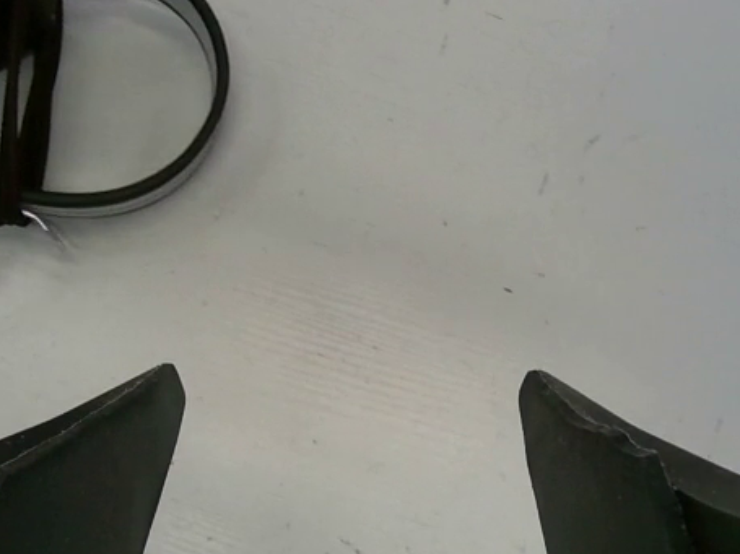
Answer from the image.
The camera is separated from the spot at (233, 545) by 12.2 inches.
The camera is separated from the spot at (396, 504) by 12.7 inches.
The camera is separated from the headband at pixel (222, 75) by 13.1 inches.
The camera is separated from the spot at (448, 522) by 12.7 inches.
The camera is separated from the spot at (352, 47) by 15.0 inches.
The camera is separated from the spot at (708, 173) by 15.3 inches.
